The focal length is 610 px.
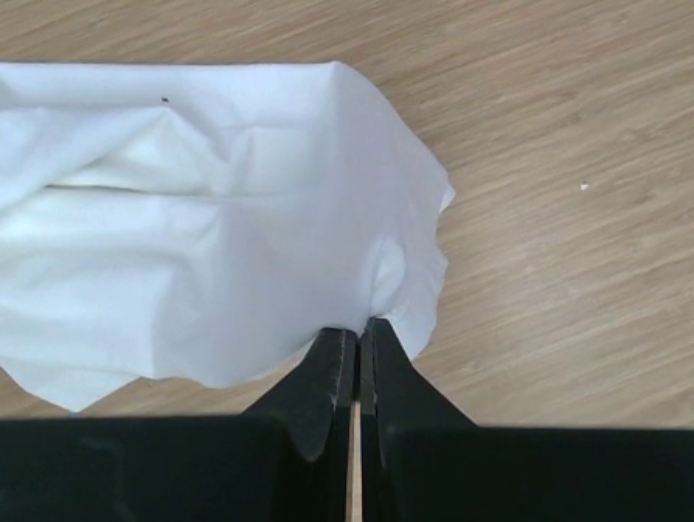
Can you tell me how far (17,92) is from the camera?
30.5 centimetres

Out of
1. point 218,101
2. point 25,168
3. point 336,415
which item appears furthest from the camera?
point 218,101

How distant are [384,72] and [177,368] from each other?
0.590 ft

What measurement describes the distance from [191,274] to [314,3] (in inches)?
5.88

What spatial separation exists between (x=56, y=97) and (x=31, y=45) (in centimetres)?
3.4

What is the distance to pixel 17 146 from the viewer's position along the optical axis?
0.907ft

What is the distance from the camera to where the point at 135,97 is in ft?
0.994

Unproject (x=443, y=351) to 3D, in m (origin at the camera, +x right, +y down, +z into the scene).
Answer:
(0.050, 0.047, 0.317)

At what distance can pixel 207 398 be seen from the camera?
32.1 cm

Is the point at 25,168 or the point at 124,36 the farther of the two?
the point at 124,36

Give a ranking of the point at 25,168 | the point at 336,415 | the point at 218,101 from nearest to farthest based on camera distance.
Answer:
the point at 336,415 → the point at 25,168 → the point at 218,101

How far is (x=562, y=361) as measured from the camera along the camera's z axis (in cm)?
31.6

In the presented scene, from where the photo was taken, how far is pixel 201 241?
0.292 meters

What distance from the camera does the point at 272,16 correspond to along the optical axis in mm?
309

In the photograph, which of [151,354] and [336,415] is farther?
[151,354]

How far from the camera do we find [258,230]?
28.9 cm

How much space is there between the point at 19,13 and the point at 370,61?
0.593 feet

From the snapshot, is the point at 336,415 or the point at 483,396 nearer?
the point at 336,415

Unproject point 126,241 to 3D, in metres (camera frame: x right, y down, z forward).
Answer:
(-0.106, -0.009, 0.295)

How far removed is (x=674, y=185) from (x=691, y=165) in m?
0.014

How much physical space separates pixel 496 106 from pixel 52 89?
0.223 m

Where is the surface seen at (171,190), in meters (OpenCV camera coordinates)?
(-0.085, -0.034, 0.297)

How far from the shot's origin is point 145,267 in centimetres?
29.5
